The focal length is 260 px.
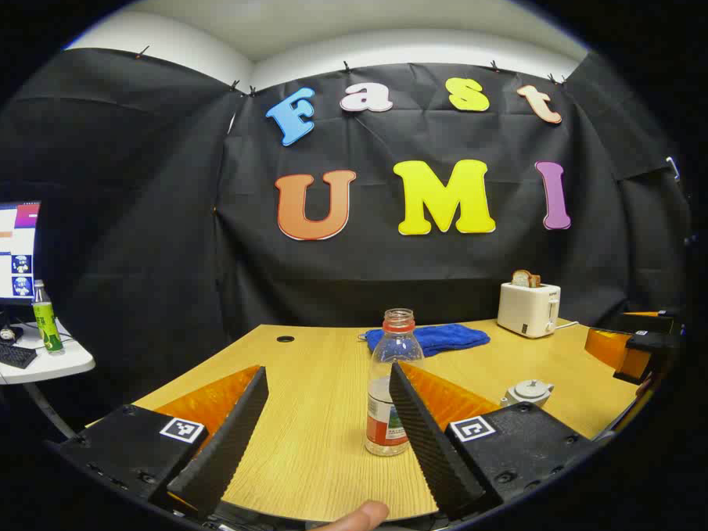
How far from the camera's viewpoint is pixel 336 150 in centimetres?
83.2

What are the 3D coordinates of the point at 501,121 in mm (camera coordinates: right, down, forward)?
(619, -657, 714)

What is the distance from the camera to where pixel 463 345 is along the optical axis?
0.552 m

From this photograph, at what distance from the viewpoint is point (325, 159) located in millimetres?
833

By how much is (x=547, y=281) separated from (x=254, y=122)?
141.2 cm

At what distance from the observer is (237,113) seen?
0.861m

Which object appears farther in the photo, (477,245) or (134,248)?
(477,245)

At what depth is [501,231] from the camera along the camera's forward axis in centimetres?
73.3

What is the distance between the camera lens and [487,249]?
74.2 cm

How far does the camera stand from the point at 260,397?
0.116 meters

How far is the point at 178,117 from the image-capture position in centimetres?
57.9

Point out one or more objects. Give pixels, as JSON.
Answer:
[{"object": "clear plastic water bottle", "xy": [382, 413]}, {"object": "teapot", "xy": [528, 391]}]

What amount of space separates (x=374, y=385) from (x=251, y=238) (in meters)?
0.741

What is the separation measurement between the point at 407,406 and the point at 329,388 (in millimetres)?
333

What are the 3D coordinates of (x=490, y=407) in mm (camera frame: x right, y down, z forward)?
(65, 75, 85)

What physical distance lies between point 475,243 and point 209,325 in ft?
3.099
